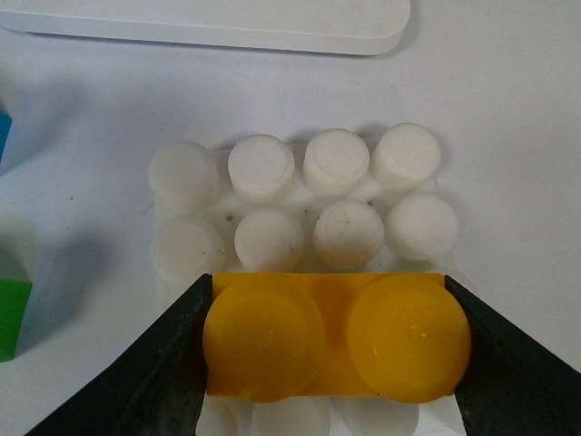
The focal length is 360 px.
the yellow block seen at 336,339 distance from the green brick seen at 14,318: 12.9 centimetres
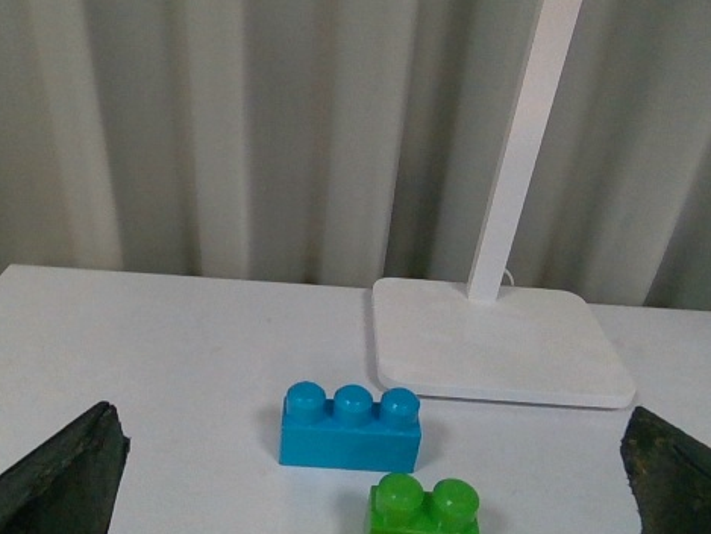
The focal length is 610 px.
the blue three-stud brick seen at 350,425 distance from the green two-stud brick seen at 426,519: 8.3 centimetres
